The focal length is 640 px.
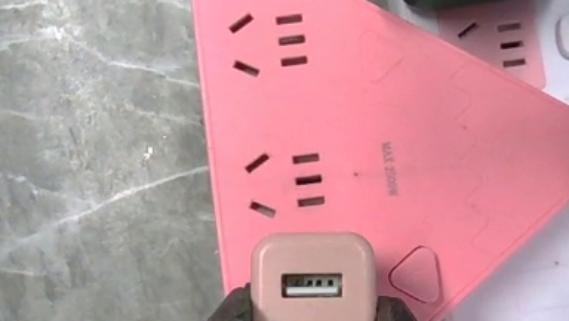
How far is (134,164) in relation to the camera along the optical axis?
0.255 metres

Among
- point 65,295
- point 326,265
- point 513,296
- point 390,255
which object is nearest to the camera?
point 326,265

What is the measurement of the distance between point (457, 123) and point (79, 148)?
148 millimetres

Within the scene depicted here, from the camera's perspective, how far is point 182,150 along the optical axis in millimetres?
255

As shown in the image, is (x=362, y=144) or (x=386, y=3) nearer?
(x=362, y=144)

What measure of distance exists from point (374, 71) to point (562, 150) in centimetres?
5.9

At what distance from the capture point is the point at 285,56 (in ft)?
0.639

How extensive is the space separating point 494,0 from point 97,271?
17.4cm

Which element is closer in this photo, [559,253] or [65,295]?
[559,253]

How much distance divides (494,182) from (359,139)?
0.041m

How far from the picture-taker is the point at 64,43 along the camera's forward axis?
0.869ft

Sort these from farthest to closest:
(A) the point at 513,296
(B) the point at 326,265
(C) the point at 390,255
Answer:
1. (A) the point at 513,296
2. (C) the point at 390,255
3. (B) the point at 326,265

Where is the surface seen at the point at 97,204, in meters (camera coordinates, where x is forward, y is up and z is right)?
(0.254, -0.018, -0.071)

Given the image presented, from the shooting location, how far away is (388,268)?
0.592 ft

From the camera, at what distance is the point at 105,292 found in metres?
0.249

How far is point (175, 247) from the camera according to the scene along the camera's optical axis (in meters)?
0.249

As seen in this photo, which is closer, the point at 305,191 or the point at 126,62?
the point at 305,191

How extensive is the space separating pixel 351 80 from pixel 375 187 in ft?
0.106

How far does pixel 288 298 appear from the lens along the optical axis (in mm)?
129

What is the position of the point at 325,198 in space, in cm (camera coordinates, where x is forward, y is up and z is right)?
(18.6, -1.1, 1.2)

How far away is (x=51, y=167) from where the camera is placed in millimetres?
258

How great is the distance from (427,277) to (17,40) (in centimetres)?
18.6

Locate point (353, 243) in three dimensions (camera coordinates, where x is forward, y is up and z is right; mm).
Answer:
(130, -17, 14)
